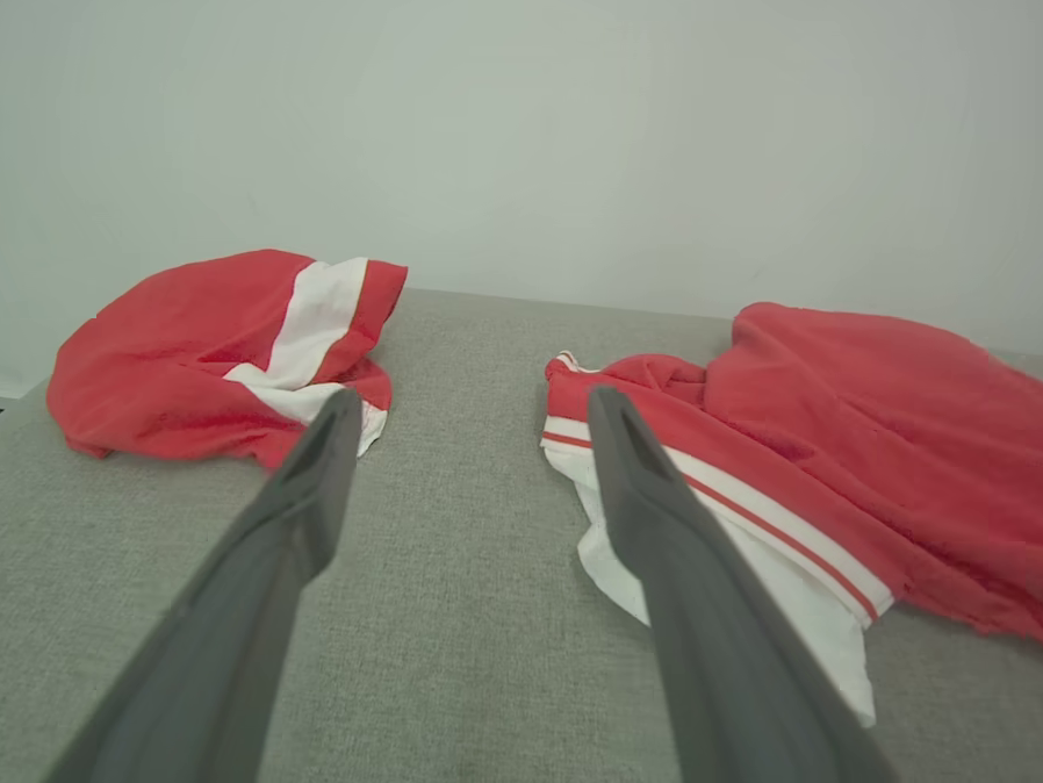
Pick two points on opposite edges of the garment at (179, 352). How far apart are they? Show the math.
Physical size ≈ 18.8 cm
Edges: (64, 345), (378, 366)
Size in the image = √((378 - 64)² + (366 - 345)²) = 315 px
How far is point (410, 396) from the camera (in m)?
0.33
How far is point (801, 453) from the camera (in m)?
0.27
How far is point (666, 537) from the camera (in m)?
0.08
